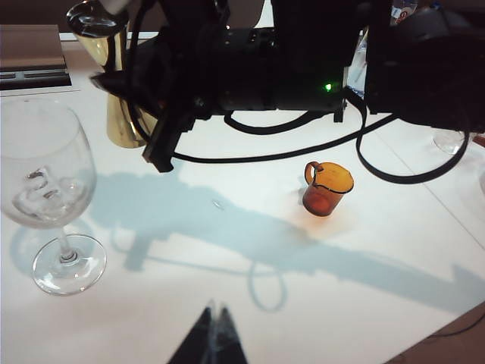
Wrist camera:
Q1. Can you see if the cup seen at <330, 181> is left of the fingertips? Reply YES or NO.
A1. NO

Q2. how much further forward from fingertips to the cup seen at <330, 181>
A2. 367 mm

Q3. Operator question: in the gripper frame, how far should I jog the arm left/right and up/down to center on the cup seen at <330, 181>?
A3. right: 122 mm and down: 157 mm

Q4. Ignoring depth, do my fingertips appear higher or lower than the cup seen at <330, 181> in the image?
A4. lower

